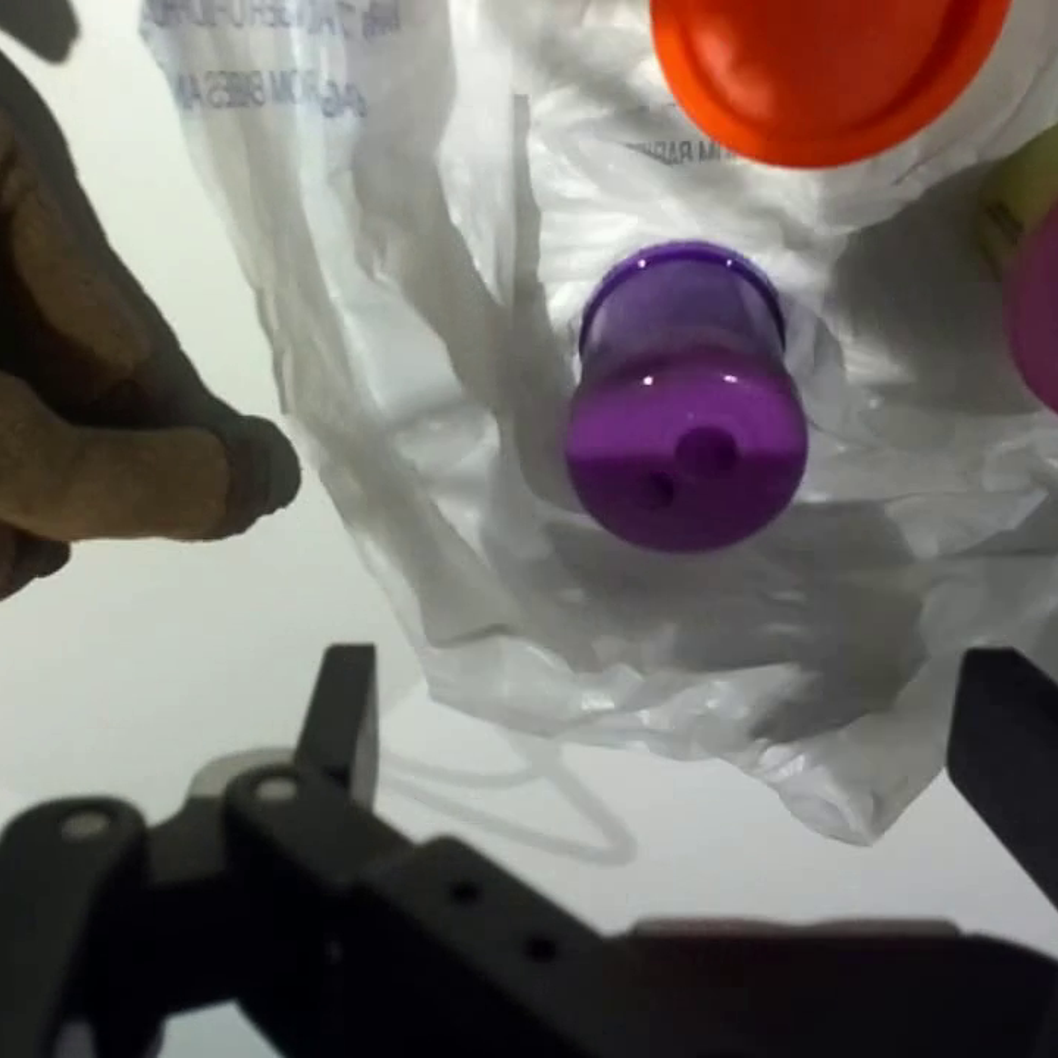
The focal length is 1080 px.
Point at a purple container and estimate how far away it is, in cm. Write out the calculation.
Position in the image: (686, 431)
Endpoints: (575, 397), (797, 397)
Size in the image = 797 - 575 = 222 px
Actual size ≈ 4.0 cm
Distance from the camera = focal length · actual size / size in the image = 1080 · 4.0 / 222 = 19.5 cm
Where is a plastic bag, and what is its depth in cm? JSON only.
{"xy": [451, 152], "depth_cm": 21.8}
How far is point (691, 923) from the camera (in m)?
0.375
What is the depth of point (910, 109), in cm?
16.0
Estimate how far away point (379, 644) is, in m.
0.323
